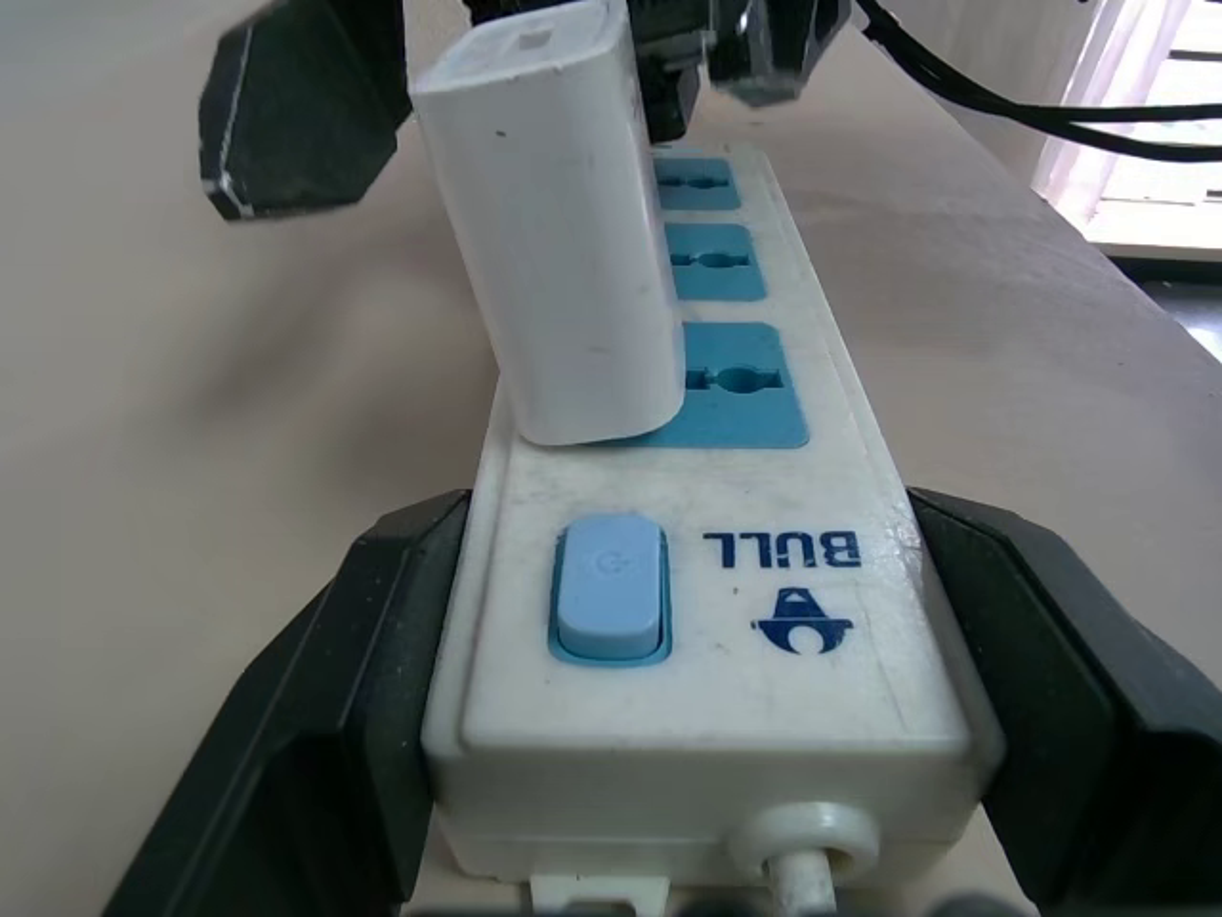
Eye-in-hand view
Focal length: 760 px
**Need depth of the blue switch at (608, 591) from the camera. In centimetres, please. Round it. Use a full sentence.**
The distance from the camera to the blue switch at (608, 591) is 8 cm.

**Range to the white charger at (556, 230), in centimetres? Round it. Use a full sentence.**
The z-distance from the camera to the white charger at (556, 230) is 8 cm.

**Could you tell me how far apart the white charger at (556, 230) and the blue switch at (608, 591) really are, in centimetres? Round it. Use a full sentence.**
The vector from the white charger at (556, 230) to the blue switch at (608, 591) has a length of 4 cm.

